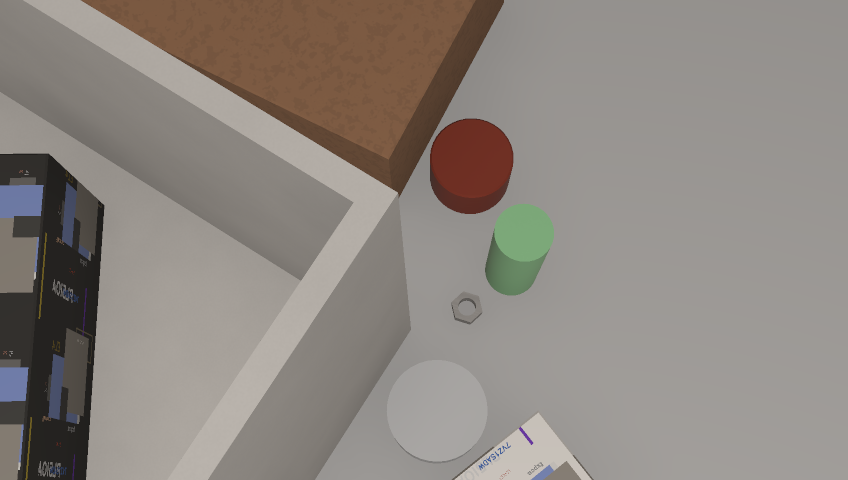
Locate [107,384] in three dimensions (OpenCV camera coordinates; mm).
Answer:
(-143, 66, 480)

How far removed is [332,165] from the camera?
0.28 metres

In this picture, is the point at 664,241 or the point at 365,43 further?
the point at 664,241

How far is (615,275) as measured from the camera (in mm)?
495

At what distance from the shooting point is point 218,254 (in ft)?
1.62

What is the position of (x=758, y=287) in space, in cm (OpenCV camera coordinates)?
(15.6, 2.2, 49.3)

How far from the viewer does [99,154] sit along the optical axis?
1.664ft

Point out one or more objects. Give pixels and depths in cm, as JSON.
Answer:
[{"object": "cylinder", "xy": [470, 165], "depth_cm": 47.8}]

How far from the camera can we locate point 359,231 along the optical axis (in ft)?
0.90

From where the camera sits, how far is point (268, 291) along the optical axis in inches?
19.32

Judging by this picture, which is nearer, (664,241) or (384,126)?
(384,126)

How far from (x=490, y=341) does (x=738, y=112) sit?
16.6 cm

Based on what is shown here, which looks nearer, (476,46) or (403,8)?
(403,8)

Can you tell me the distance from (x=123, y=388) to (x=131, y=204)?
0.09m

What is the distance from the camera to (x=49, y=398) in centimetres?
42.5

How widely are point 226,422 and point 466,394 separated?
0.692 ft

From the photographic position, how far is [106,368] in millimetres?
482

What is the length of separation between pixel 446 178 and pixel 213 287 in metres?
0.12
